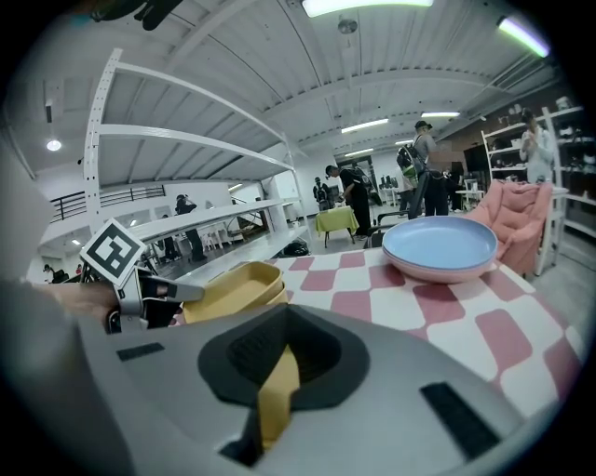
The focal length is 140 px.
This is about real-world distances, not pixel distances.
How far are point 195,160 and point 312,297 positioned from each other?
3.650 ft

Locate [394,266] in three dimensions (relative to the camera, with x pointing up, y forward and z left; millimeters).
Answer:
(-62, 258, -222)

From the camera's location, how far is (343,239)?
8.723 feet

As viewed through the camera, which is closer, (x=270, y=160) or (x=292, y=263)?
(x=292, y=263)

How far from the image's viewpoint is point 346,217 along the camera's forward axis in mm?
2279

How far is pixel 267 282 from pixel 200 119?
1.39 m

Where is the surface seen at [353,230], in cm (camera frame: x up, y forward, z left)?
(12.9, 228.6, -107.5)

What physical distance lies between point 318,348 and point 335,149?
5.78m

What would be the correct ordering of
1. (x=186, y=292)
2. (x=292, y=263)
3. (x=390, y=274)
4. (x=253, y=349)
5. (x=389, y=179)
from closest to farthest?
(x=253, y=349) → (x=186, y=292) → (x=390, y=274) → (x=292, y=263) → (x=389, y=179)

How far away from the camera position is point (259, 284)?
0.26 meters

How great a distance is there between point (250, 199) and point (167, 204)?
10.355 feet

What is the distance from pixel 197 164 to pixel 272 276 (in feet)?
3.61

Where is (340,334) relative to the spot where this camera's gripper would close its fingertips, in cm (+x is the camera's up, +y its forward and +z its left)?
(0.3, -4.5, -3.3)

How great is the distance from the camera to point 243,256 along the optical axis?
110.2cm

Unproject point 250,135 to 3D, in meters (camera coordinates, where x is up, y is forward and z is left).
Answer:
(1.156, 1.346, 0.456)

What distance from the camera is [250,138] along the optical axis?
4.611ft

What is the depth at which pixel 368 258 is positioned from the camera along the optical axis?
12.85 inches

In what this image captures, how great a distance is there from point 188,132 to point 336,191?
450.2cm

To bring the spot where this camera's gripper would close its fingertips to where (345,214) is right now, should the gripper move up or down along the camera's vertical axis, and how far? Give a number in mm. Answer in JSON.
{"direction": "up", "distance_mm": 451}

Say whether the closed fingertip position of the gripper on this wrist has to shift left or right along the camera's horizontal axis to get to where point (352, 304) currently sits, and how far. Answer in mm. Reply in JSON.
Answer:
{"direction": "right", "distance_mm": 108}

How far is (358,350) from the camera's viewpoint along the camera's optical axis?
0.05 metres

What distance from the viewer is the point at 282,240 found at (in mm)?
1374

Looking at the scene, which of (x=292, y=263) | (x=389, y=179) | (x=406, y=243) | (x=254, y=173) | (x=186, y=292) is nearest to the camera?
(x=186, y=292)

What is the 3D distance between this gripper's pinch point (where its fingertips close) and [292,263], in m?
0.33

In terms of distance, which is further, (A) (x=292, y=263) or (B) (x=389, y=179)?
(B) (x=389, y=179)

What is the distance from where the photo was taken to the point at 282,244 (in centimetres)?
125.7

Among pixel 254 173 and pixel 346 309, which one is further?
pixel 254 173
